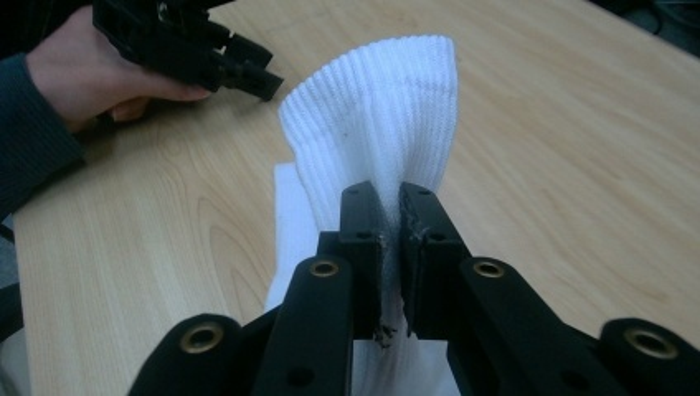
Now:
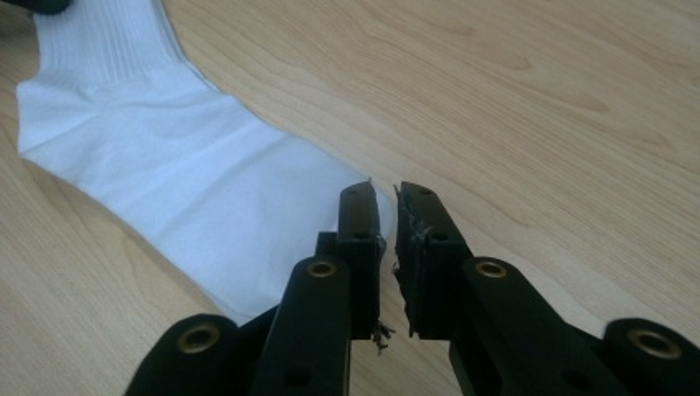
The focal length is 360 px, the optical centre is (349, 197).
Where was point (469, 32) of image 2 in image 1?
[660, 296]
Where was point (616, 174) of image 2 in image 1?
out of view
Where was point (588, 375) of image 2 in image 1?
on the gripper
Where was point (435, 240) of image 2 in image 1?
on the gripper
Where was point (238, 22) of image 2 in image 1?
hidden
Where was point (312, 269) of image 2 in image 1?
on the gripper
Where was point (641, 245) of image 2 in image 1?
out of view
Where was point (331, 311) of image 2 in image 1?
on the gripper
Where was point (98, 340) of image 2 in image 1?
out of view
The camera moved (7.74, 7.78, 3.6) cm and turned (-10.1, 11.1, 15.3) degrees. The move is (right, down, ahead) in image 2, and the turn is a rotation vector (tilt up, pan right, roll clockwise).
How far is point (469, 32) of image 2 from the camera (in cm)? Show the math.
Same point in image 1: (660, 296)
Lens distortion: small
Without the rotation = (660, 296) rotated by (10.1, -11.1, -15.3) degrees = (557, 158)
Parallax in y = 158 − 32 = 126 px
Pixels from centre = 158 − 197 = -39 px
Depth = (focal length × move down − pixels from centre × move ahead) ÷ parallax = (360 × 7.78 − (-39) × 3.6) ÷ 126 = (2800.8 − (-140.4)) ÷ 126 = 2941.2 ÷ 126 = 23.3 cm
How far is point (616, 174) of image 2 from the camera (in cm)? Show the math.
Same point in image 1: out of view, so can't triangulate
Depth by eye ≈ 19.1 cm
